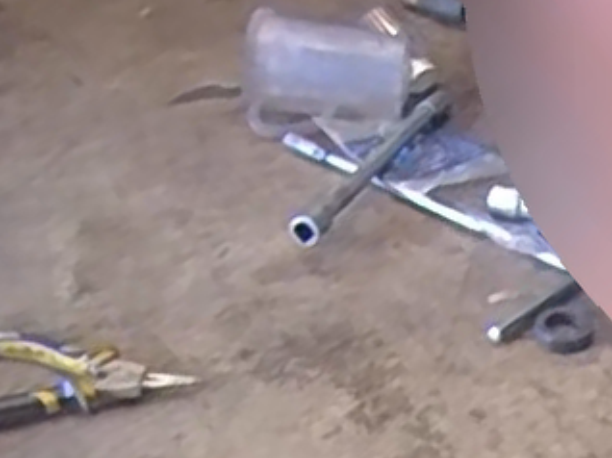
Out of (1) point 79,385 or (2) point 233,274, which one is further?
(2) point 233,274

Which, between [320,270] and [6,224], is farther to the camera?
[6,224]

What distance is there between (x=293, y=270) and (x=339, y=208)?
68 millimetres

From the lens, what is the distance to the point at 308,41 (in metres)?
1.075

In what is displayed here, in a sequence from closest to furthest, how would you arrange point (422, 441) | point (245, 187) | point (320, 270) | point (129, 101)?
point (422, 441) < point (320, 270) < point (245, 187) < point (129, 101)

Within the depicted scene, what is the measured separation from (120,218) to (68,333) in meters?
0.166

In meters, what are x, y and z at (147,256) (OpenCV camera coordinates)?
(-0.116, 0.020, 0.906)

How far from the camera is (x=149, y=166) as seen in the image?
1039 mm

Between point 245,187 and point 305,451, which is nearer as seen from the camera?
point 305,451

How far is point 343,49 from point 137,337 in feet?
1.230

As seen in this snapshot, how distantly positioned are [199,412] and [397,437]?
4.83 inches

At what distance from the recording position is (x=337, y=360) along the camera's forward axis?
0.766 metres

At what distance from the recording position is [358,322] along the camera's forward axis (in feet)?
2.639

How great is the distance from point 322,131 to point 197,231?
0.180m

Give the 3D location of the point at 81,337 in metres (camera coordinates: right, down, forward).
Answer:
(-0.146, 0.071, 0.810)

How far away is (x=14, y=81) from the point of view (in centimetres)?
123.0

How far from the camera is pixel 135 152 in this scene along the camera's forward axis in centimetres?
106.9

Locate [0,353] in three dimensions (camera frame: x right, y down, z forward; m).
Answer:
(-0.196, 0.080, 0.802)

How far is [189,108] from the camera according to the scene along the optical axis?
3.784 ft

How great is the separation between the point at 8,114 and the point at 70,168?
5.49 inches

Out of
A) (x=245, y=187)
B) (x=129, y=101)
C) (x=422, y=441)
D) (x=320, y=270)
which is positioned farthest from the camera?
(x=129, y=101)

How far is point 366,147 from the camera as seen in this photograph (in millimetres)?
1004

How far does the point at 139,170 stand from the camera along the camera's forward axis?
1.037m
